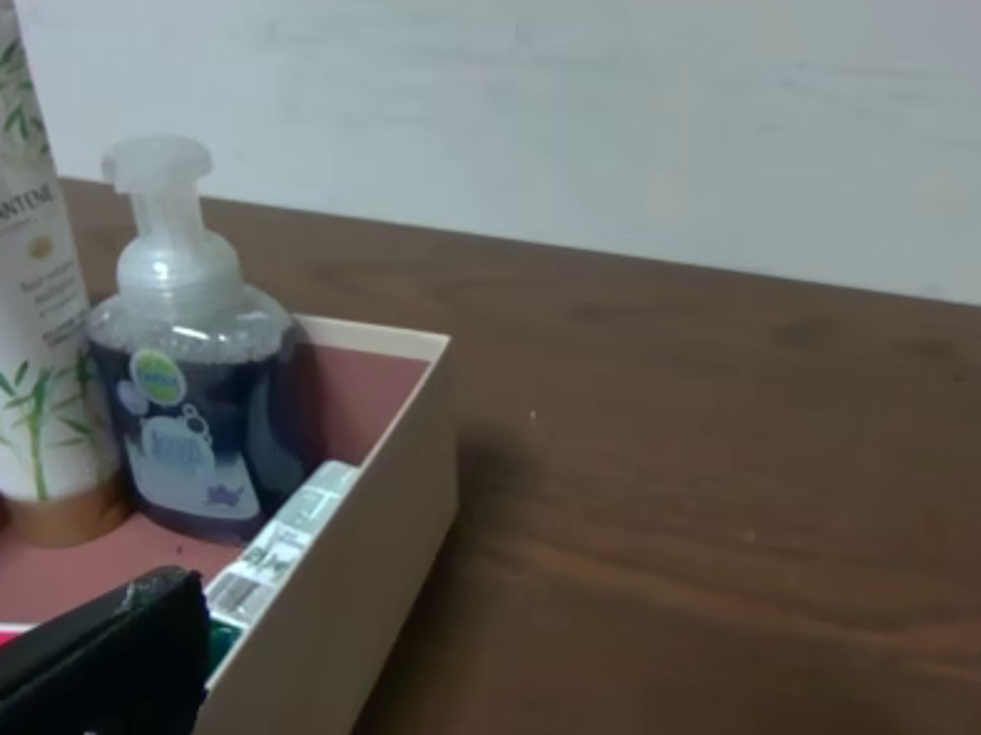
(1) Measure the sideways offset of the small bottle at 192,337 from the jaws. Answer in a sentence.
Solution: Relative to the jaws, the side-to-side position of the small bottle at 192,337 is 144 millimetres to the left.
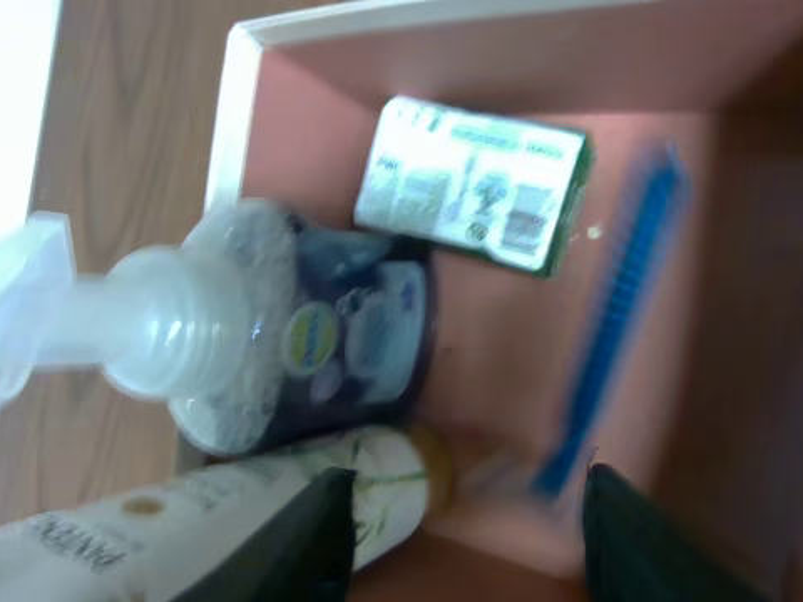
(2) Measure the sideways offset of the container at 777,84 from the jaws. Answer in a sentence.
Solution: Relative to the jaws, the side-to-side position of the container at 777,84 is 100 millimetres to the right.
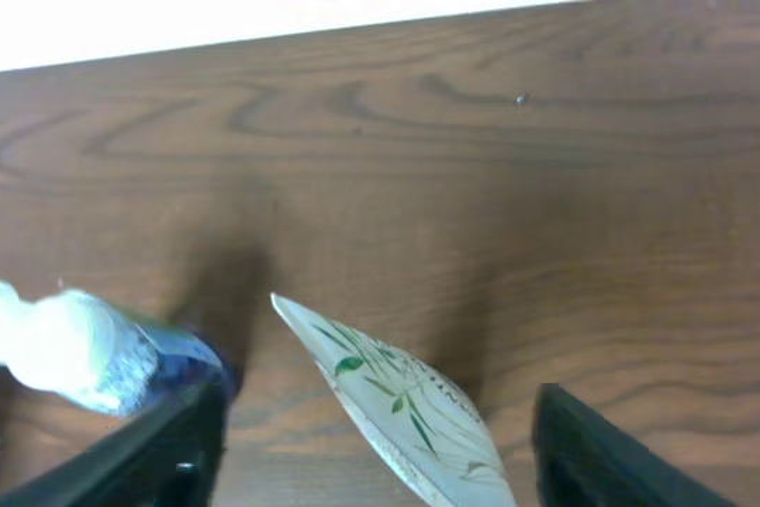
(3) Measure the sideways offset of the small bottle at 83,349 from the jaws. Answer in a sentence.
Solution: Relative to the jaws, the side-to-side position of the small bottle at 83,349 is 130 millimetres to the left.
